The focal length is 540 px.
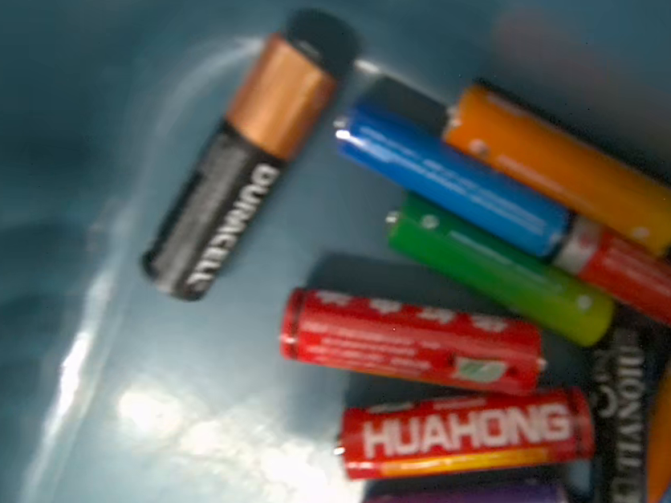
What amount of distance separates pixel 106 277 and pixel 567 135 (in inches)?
3.73

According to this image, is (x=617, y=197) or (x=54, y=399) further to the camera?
(x=54, y=399)

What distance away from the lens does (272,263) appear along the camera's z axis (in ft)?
0.36

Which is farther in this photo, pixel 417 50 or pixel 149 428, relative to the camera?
pixel 149 428

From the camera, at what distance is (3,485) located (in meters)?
0.13

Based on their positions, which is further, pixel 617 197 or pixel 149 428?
pixel 149 428

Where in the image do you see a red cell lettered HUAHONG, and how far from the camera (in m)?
(462, 432), 0.100 m

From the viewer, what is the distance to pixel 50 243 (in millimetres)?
108

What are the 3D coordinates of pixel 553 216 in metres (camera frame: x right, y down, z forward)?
(0.038, -0.005, 0.093)

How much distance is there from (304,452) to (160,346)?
0.04 meters

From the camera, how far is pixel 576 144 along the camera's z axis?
0.09 metres

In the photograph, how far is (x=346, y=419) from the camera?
105 millimetres

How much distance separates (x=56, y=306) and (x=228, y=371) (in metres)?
0.04

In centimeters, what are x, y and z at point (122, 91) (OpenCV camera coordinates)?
(-3.9, -2.7, 10.4)

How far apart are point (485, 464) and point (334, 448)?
0.110 ft

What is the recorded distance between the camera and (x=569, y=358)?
10.6 cm

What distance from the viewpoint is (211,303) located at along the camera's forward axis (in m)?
0.12

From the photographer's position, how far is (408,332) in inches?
3.79
